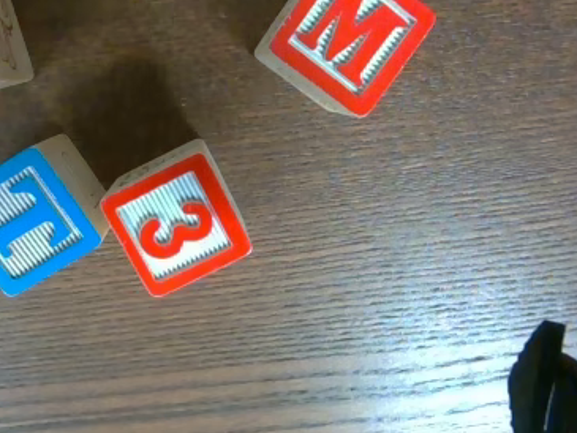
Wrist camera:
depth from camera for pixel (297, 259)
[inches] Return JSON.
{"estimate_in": 6.7}

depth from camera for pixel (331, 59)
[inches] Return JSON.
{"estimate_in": 4.9}

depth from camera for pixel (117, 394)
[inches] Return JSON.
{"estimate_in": 6.8}

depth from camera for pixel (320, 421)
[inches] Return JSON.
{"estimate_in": 7.4}

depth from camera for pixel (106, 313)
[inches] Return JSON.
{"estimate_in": 6.5}

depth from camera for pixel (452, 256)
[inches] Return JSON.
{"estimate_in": 7.1}

